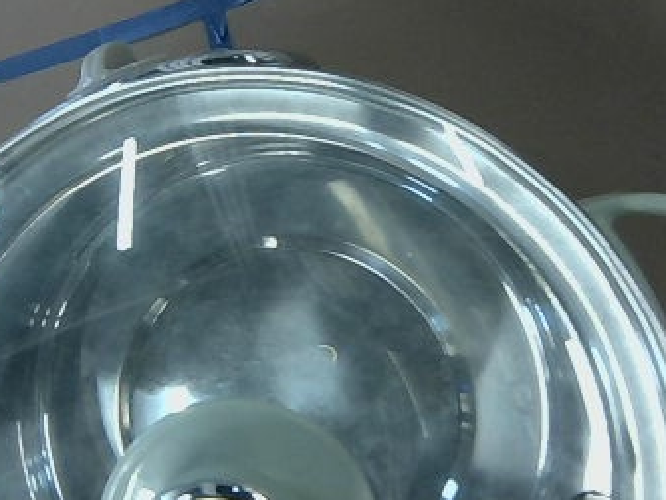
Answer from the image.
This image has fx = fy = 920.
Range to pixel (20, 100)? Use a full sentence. The z-distance from the camera to pixel (20, 100) is 39.7 centimetres.
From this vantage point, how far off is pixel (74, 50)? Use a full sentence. Pixel (74, 50) sits 39.3 centimetres from the camera.
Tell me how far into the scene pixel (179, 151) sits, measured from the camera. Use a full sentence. Pixel (179, 151) has a depth from the camera of 27.6 centimetres.
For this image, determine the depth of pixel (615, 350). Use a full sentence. The estimated depth of pixel (615, 350) from the camera is 25.7 centimetres.
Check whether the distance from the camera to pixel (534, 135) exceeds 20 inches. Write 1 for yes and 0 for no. 0
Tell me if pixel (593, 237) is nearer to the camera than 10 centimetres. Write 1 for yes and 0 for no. 0
